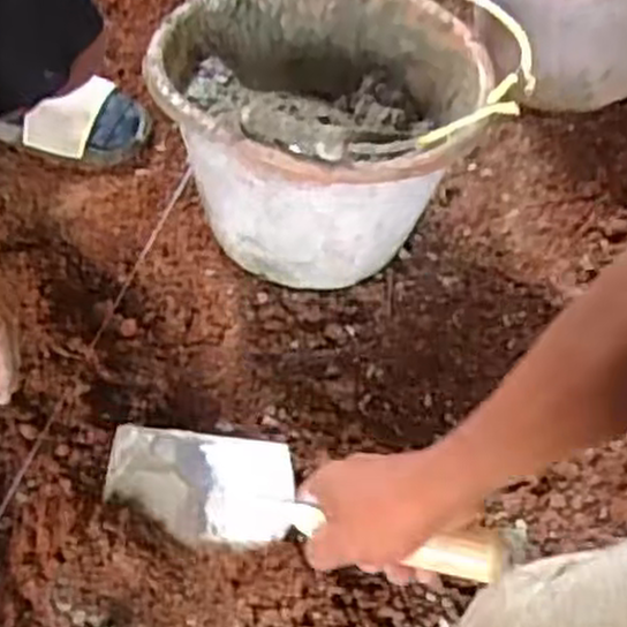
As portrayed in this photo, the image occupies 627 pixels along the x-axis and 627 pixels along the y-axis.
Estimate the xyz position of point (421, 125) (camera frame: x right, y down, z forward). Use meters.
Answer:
(0.094, -0.167, 0.813)

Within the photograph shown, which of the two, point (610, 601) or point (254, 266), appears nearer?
point (610, 601)

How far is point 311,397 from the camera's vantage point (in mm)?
739

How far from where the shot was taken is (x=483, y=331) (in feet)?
2.58

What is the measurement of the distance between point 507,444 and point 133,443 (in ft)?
0.96

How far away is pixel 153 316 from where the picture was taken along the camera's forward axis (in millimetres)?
827

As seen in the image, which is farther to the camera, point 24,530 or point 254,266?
point 254,266

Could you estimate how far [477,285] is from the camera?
0.83m

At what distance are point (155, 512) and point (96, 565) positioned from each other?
0.199 ft

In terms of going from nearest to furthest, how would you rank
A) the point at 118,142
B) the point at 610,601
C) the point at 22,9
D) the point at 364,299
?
the point at 610,601, the point at 22,9, the point at 364,299, the point at 118,142

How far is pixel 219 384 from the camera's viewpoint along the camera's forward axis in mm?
753

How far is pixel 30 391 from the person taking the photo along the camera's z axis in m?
0.73

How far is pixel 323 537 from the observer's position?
586 mm

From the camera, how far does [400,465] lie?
0.57 m

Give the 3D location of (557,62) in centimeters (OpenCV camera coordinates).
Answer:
(24.4, -25.4, 94.5)

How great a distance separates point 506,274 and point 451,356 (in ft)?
0.39

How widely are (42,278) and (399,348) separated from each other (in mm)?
340

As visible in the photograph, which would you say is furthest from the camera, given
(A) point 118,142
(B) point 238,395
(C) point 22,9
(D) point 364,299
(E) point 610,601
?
(A) point 118,142

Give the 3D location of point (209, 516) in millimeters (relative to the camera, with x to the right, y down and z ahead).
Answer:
(-78, 151, 650)

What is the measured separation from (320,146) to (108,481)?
0.29 metres

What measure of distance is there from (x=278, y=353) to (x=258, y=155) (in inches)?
7.29

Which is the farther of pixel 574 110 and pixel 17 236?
pixel 574 110

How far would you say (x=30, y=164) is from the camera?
944mm
